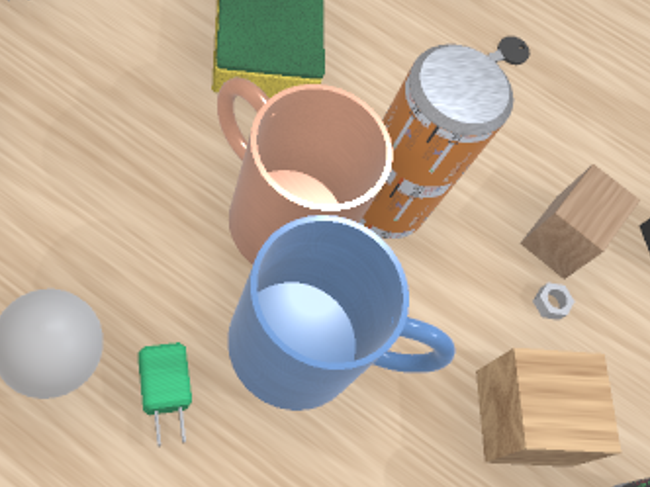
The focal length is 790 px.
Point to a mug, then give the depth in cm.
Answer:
(302, 157), 47.8 cm

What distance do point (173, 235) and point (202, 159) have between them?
55 millimetres

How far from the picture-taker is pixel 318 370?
362 millimetres

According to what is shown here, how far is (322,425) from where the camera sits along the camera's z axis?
0.441 m

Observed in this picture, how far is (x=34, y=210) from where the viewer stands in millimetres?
451

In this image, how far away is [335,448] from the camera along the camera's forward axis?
0.438 meters

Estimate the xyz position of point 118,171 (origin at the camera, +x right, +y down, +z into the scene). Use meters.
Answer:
(-0.125, -0.044, 0.472)

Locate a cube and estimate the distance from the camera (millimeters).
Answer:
(547, 407), 420 millimeters

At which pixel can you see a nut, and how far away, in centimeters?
[545,304], 49.0 centimeters

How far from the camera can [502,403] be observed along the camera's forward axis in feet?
1.437

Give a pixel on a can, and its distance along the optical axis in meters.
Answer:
(437, 133), 0.382 meters

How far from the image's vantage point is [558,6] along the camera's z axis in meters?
0.606

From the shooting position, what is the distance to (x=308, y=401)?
42.1 centimetres

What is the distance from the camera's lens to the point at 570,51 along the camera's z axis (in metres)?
0.590

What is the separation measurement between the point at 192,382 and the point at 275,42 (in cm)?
21.6

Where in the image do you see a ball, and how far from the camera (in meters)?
(46, 343), 0.371 meters

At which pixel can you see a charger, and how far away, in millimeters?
[165,382], 410 millimeters

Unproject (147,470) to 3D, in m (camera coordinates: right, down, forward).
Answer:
(-0.092, 0.117, 0.411)
